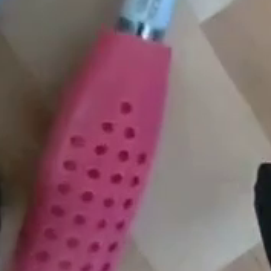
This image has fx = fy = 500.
Prompt: What distance is point (120, 94) from the camera at?
A. 37 cm B. 20 cm C. 11 cm
Response: C

Prompt: what is distance of point (65, 233) to the camera
A. 5 cm B. 3 cm C. 11 cm D. 1 cm
Response: C

Prompt: Tell me the distance from the viewpoint to point (13, 105).
A. 7 cm B. 11 cm
Response: B

